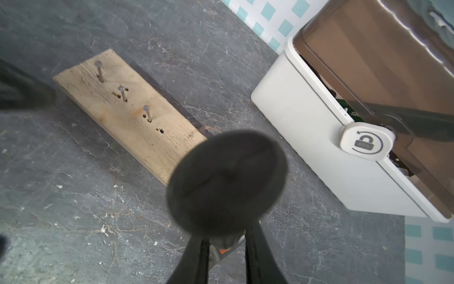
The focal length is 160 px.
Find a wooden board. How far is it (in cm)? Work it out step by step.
Pixel: (158, 149)
Edges: (108, 133), (151, 86)
Size in pixels = √((151 − 108)² + (133 − 86)²) = 64 px
Physical size ≈ 8.2 cm
Depth = focal length × physical size / size in pixels = 160 × 8.2 / 64 = 20.5 cm
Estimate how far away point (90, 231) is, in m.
0.19
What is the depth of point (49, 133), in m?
0.21
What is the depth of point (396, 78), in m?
0.17
